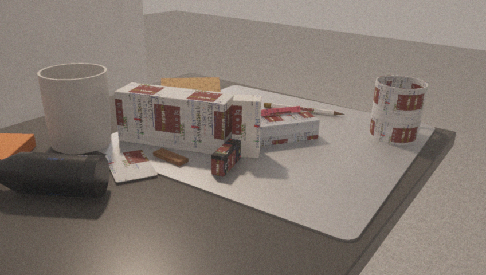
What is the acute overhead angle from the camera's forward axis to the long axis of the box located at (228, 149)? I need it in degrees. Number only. 21
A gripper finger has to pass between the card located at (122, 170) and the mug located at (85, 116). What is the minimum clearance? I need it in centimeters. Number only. 2.6
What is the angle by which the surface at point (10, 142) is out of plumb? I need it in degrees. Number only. 90
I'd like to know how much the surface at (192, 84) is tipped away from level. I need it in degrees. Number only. 29
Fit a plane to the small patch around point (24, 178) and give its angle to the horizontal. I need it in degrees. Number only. 77
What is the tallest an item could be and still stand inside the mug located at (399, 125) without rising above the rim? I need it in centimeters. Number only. 8.6
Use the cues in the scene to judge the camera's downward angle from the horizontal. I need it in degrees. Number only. 23
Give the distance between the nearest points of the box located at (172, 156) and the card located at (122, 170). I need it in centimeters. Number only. 0.9
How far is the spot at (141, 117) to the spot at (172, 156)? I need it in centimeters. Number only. 8.1
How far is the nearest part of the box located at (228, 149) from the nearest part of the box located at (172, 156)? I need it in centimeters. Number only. 4.4
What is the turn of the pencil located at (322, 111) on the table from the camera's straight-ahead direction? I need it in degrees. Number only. 73
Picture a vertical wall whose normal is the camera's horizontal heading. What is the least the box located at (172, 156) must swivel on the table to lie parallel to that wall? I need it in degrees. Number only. 38
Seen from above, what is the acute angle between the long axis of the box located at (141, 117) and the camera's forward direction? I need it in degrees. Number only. 74
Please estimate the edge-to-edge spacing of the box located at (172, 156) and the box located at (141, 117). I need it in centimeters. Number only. 1.4
